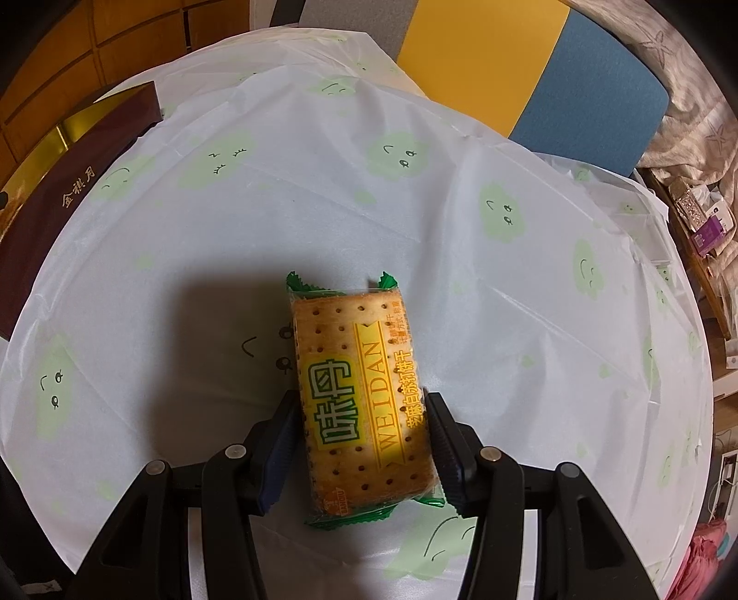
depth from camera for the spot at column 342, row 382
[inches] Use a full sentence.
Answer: Measured from the camera, the spot at column 342, row 382 is 4.0 inches away.
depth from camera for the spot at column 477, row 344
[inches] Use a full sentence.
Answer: Measured from the camera, the spot at column 477, row 344 is 5.5 inches away.
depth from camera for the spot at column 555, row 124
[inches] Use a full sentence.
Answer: Measured from the camera, the spot at column 555, row 124 is 18.7 inches away.
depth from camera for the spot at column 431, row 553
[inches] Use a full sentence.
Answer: Measured from the camera, the spot at column 431, row 553 is 3.7 inches away.
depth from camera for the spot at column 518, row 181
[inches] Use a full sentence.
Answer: Measured from the camera, the spot at column 518, row 181 is 8.1 inches away.
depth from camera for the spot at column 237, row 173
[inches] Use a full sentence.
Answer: Measured from the camera, the spot at column 237, row 173 is 6.1 inches away.
